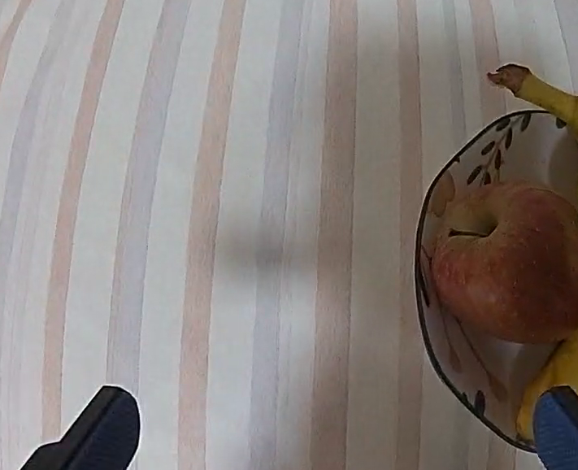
Camera-to-spot at 69,228 range (meters)?
0.250 m.
Nearer to camera: the spot at 398,421, or the spot at 50,172?
The spot at 398,421.
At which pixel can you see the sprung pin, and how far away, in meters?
Not found.
Find a patterned fruit bowl and give the pixel.
458,175
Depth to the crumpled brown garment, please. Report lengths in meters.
No crumpled brown garment in view.
